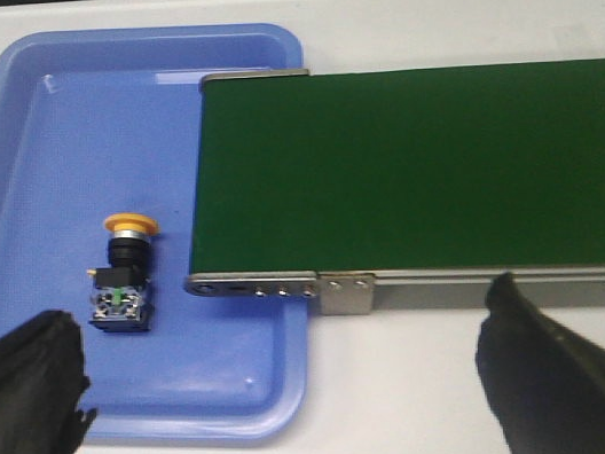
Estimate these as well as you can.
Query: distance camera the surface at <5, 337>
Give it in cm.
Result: roughly 9.2 centimeters
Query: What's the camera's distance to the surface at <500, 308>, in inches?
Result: roughly 4.2 inches
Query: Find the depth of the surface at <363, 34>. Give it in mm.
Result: roughly 504 millimeters
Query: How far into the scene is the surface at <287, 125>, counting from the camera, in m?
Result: roughly 0.381 meters
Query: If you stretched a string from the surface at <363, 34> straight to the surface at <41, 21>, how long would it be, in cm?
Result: roughly 31.0 centimeters
